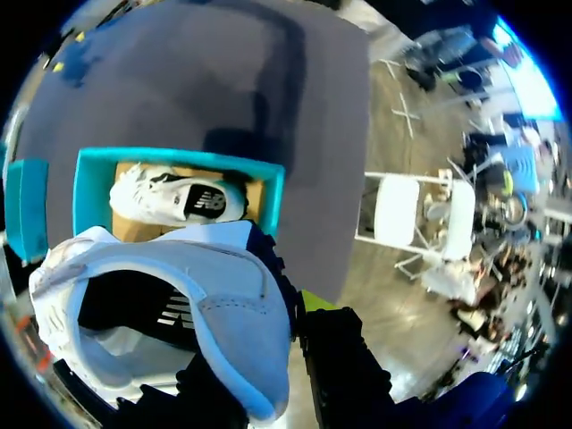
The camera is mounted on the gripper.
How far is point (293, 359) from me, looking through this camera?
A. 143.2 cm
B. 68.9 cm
A

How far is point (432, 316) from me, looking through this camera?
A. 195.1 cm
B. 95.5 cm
A

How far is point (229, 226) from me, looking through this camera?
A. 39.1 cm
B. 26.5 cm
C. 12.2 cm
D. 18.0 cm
C

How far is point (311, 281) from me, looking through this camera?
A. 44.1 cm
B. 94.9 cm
A

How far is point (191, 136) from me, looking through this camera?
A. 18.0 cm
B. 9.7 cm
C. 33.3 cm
C

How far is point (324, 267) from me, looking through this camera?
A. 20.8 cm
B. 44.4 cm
B

